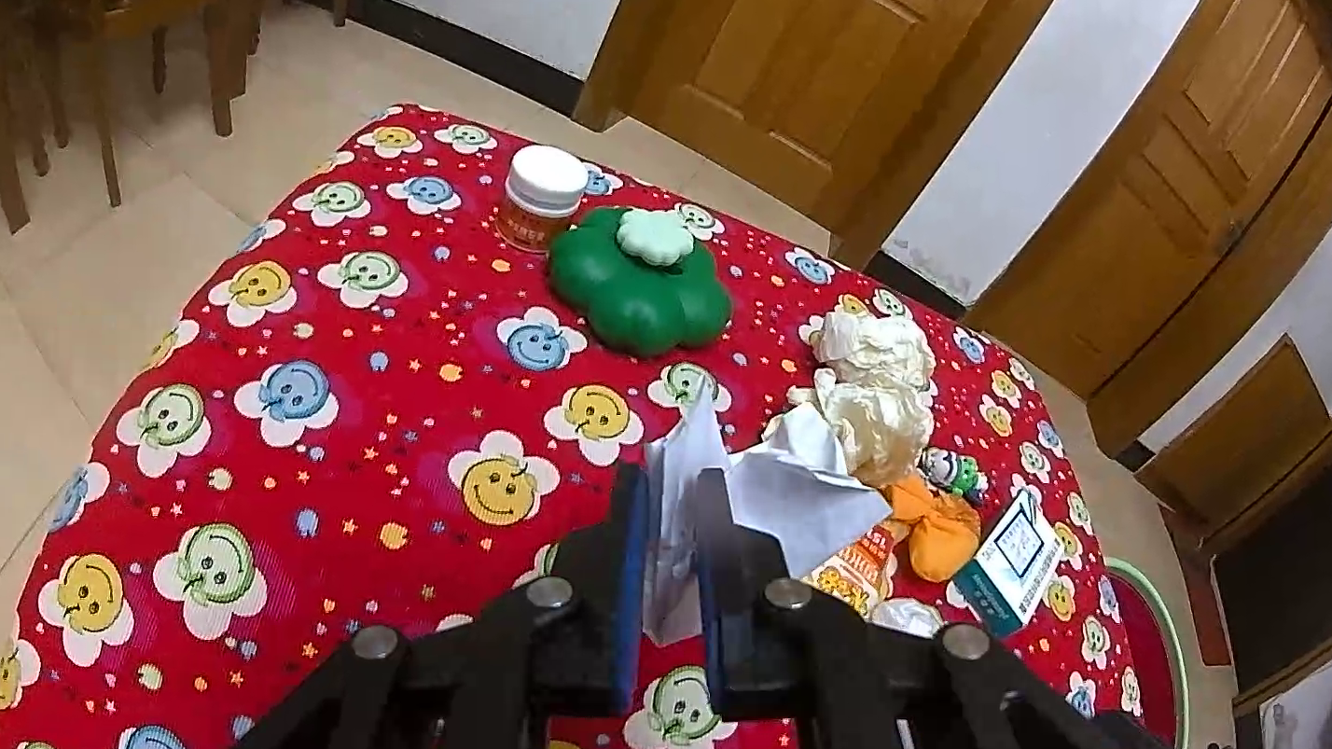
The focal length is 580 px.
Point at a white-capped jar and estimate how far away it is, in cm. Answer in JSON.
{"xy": [546, 179], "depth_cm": 26.6}
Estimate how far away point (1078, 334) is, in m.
1.763
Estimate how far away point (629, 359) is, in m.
0.266
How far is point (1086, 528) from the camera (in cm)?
32.6
